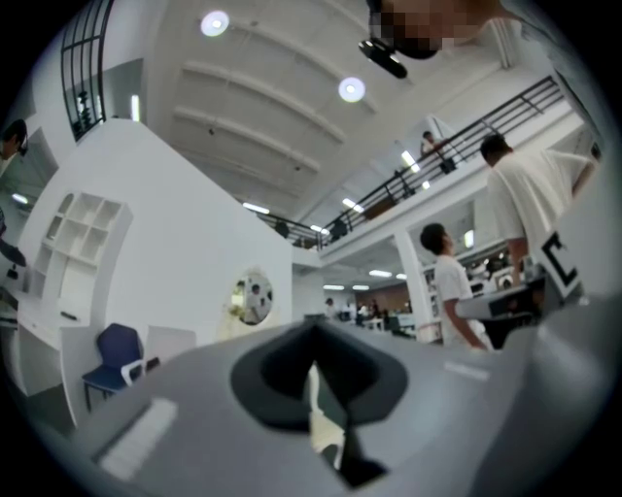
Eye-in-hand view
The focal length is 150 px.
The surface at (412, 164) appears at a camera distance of 271.1 centimetres.
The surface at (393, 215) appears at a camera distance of 255.4 centimetres.
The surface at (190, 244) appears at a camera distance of 126.2 centimetres.
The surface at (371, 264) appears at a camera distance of 501.9 centimetres.
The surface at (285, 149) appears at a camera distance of 433.1 centimetres.
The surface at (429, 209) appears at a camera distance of 206.4 centimetres.
